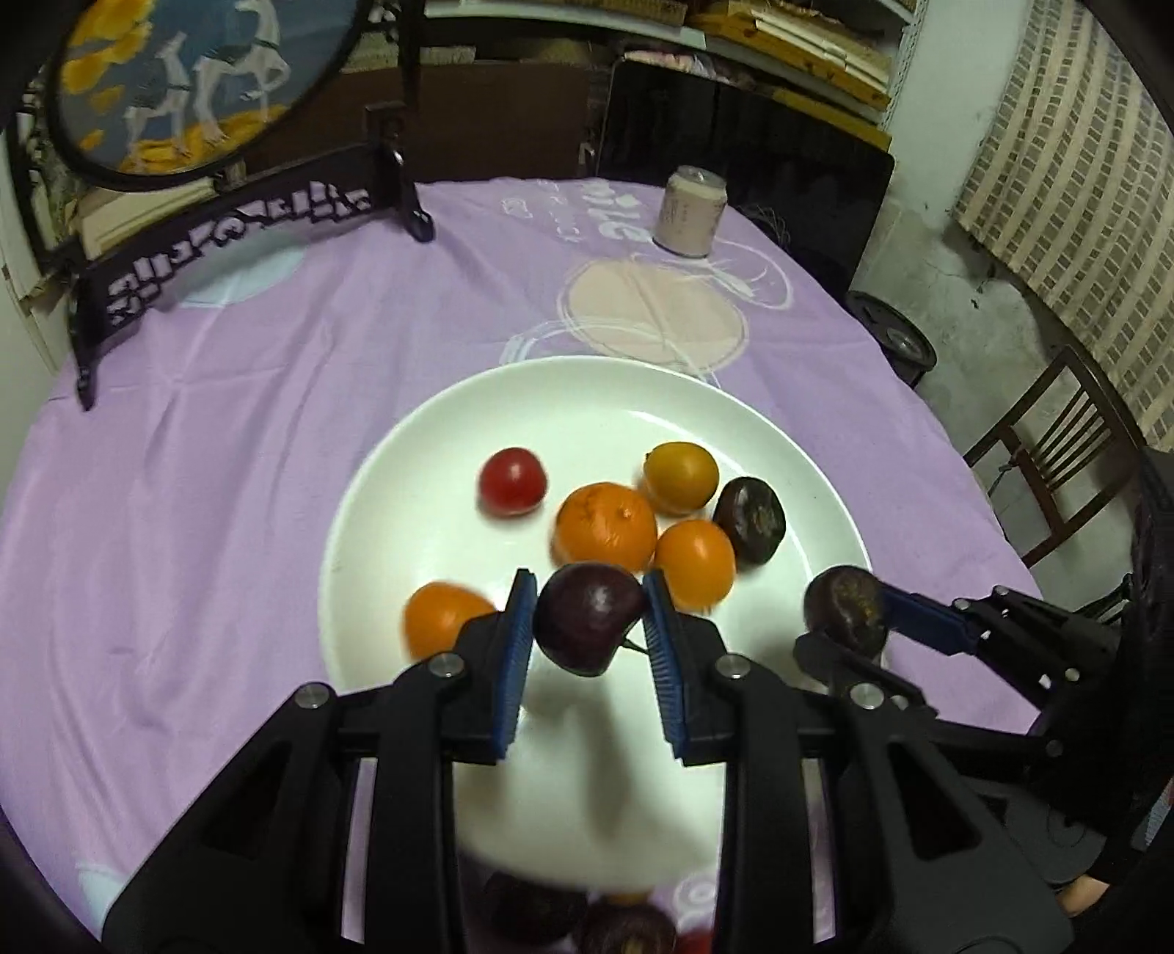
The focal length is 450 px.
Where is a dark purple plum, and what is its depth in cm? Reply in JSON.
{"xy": [591, 624], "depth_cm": 10.4}
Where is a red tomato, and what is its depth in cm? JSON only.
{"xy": [513, 481], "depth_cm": 19.8}
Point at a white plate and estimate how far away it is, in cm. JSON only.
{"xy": [412, 470], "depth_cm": 20.2}
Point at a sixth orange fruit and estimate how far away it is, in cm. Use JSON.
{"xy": [439, 618], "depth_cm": 14.4}
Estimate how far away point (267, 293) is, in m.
0.308
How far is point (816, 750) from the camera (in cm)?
6.1
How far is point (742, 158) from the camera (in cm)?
94.3
